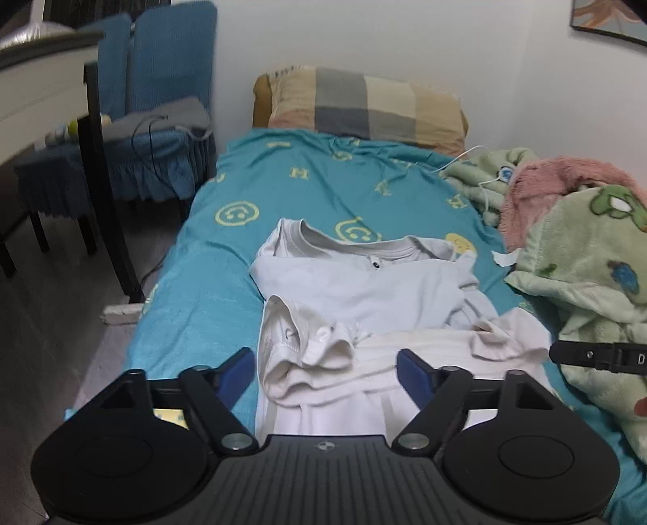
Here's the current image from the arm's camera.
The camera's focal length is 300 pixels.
Prompt: Pick the farther one: the point at (581, 290) or the point at (151, 183).
Response: the point at (151, 183)

Prompt: Give the depth of the point at (297, 225) relative to the camera. Answer in millimeters.
Response: 365 mm

Prompt: Has the point at (335, 57) got more than 410 mm of space between it and the camera? Yes or no?
Response: yes

